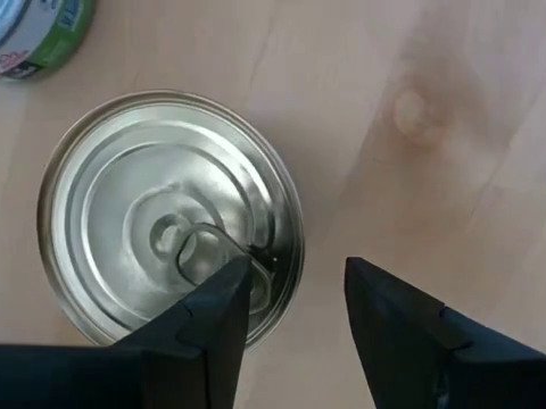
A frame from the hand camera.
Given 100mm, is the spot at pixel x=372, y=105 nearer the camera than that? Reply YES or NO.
NO

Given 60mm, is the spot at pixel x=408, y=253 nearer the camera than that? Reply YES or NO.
NO

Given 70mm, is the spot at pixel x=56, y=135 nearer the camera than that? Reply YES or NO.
NO

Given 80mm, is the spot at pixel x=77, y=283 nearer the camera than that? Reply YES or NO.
NO

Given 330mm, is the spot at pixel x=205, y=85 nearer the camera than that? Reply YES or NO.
YES

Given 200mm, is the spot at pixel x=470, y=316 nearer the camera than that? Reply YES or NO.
YES

